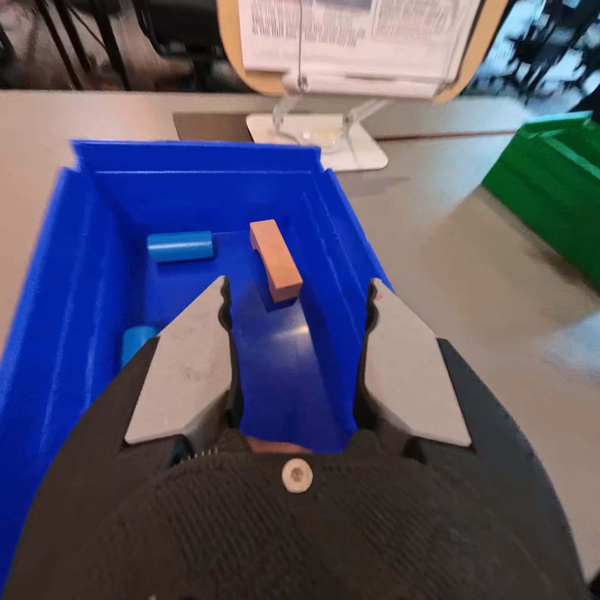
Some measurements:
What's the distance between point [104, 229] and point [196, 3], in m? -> About 1.831 meters
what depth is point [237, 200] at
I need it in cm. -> About 27.7 centimeters
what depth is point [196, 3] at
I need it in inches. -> About 50.4 inches
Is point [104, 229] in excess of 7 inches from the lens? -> Yes
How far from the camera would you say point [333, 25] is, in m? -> About 0.256 meters
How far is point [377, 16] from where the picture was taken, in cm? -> About 26.4 centimeters
